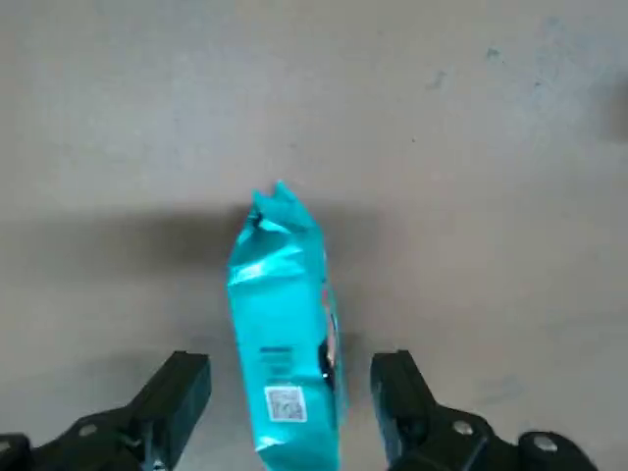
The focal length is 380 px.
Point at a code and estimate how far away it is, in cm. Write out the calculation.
Location: (286, 402)
Endpoints: (267, 404), (305, 404)
Size in pixels = 305 - 267 = 38 px
Actual size ~ 1.5 cm
Distance from the camera = focal length * actual size / size in pixels = 380 * 1.5 / 38 = 15.0 cm
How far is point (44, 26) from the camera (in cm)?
14.4
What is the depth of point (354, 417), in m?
0.203
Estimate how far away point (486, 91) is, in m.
0.194
